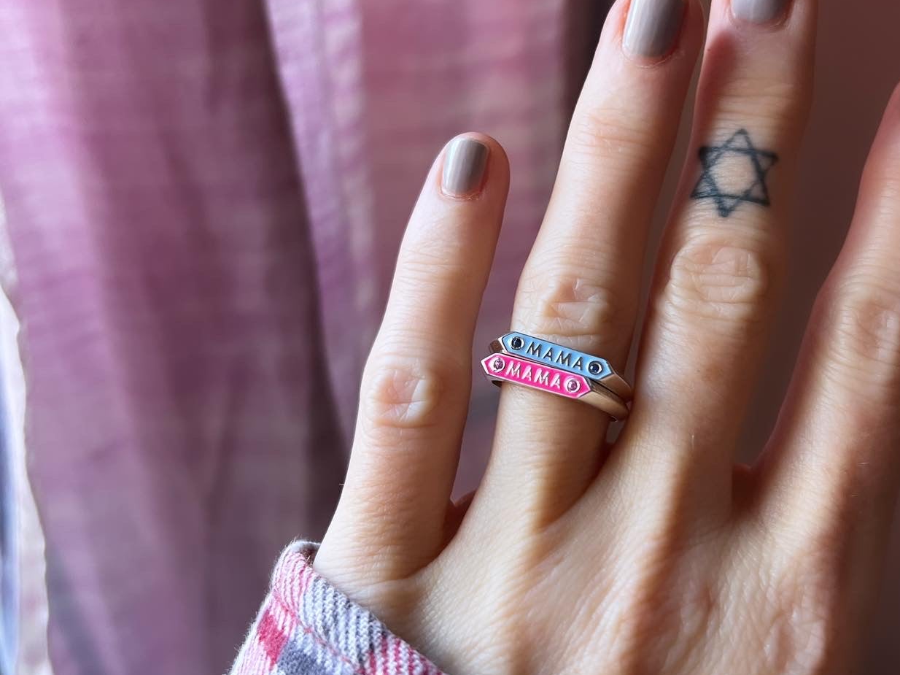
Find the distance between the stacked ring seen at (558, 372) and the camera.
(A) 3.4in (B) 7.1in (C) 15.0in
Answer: B
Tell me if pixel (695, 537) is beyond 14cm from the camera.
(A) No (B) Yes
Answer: B
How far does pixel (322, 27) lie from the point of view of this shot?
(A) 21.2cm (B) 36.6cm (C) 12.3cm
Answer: A
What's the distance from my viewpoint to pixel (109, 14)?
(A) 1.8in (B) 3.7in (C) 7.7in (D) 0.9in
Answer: C
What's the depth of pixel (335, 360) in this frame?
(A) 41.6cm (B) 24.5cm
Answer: B
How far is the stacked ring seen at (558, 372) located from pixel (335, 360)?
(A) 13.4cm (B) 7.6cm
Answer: B
